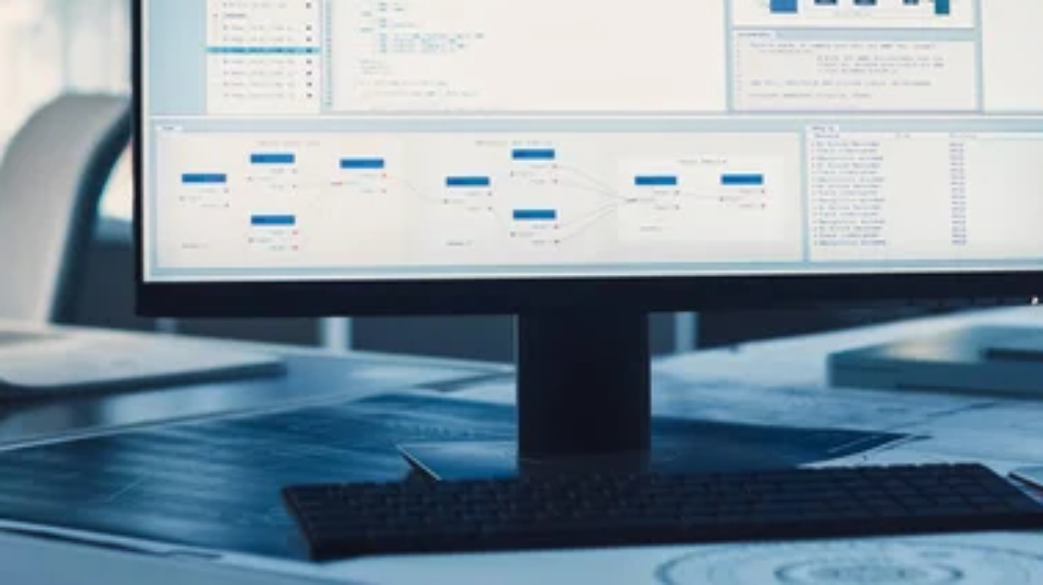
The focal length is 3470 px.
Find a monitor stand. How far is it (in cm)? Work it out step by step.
Pixel: (578, 407)
Endpoints: (401, 445), (782, 464)
Size in pixels = √((782 - 401)² + (464 - 445)²) = 381 px
True size ≈ 22.8 cm
Distance from the camera = focal length × true size / size in pixels = 3470 × 22.8 / 381 = 207.7 cm
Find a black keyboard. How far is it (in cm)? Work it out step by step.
Pixel: (655, 511)
Endpoints: (296, 517), (1041, 506)
Size in pixels = √((1041 - 296)² + (517 - 506)²) = 745 px
True size ≈ 40.1 cm
Distance from the camera = focal length × true size / size in pixels = 3470 × 40.1 / 745 = 186.8 cm
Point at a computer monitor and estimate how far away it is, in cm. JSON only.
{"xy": [591, 37], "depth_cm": 205.6}
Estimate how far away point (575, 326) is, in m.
2.085
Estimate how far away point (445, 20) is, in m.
2.037
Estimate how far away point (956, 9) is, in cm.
210.2
